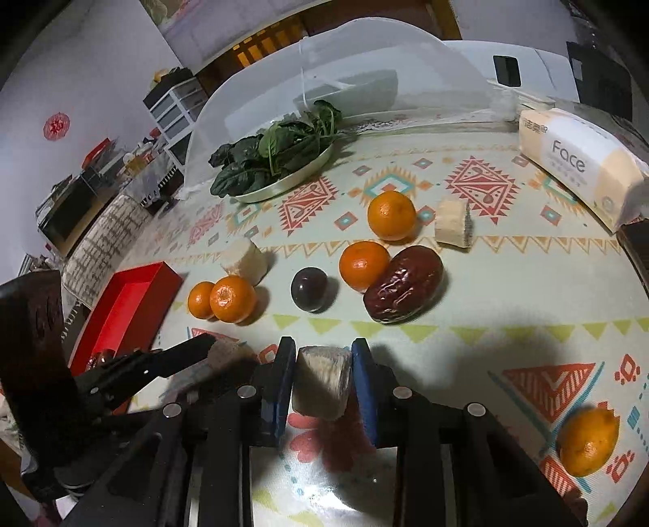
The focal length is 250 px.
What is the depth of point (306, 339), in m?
0.16
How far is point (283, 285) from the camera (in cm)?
19.7
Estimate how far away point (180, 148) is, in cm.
128.3
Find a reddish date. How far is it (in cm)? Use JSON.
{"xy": [406, 286], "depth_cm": 12.3}
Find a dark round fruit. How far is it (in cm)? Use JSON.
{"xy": [309, 280], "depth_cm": 15.6}
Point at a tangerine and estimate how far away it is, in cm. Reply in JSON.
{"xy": [364, 260], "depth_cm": 14.4}
